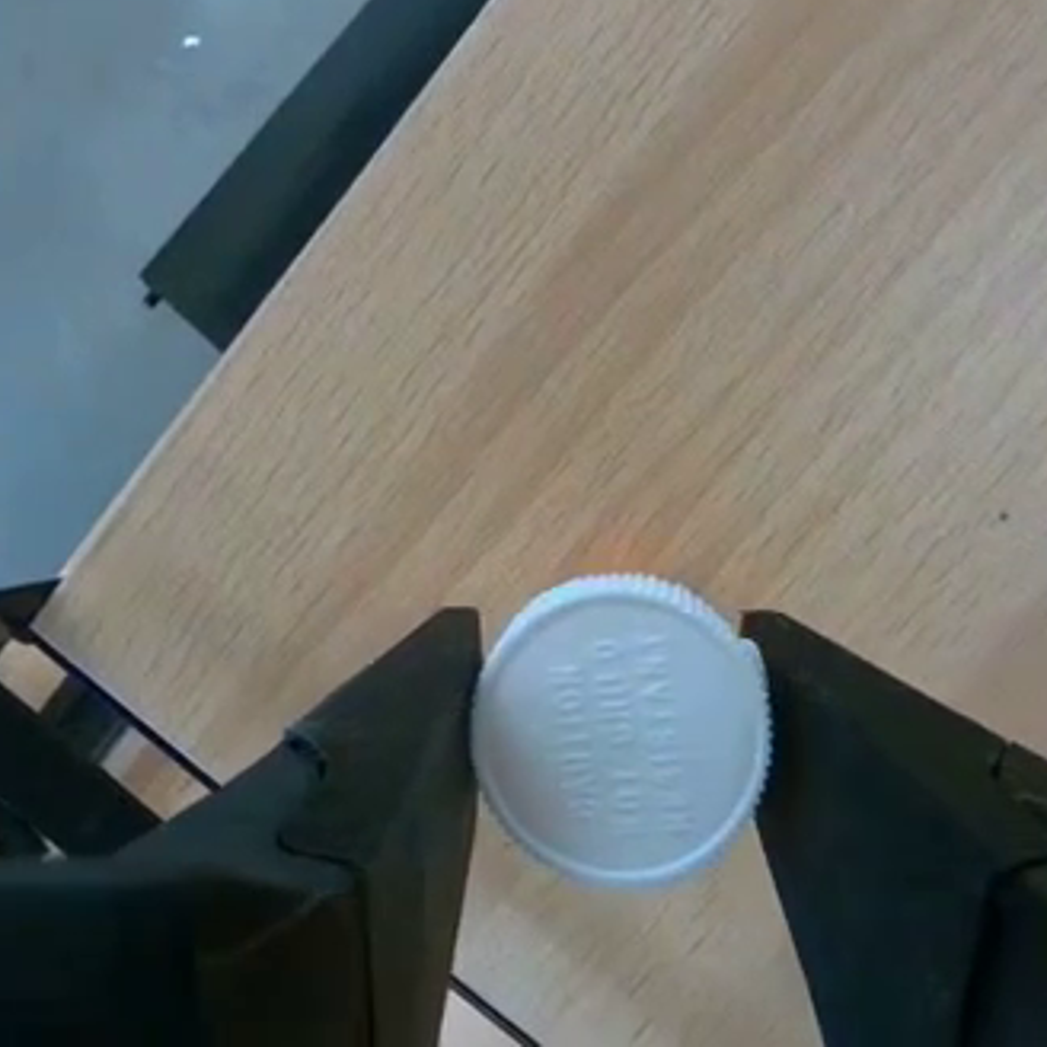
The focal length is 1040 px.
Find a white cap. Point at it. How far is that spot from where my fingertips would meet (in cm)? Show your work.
Where the fingertips would meet: at (629, 661), depth: about 11.0 cm
White cap: at (624, 684), depth: about 8.9 cm
Forward = object depth - fingertip depth = 8.9 - 11.0 = -2.1 cm
Right of the fingertips: about -0.2 cm
Down from the fingertips: about -0.2 cm
Total distance = sqrt(forward^2 + right^2 + down^2) = sqrt((-2.1)^2 + (-0.2)^2 + (-0.2)^2) = 2.1 cm
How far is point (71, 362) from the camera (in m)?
0.87
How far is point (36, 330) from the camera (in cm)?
87.5
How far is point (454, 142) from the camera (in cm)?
15.3
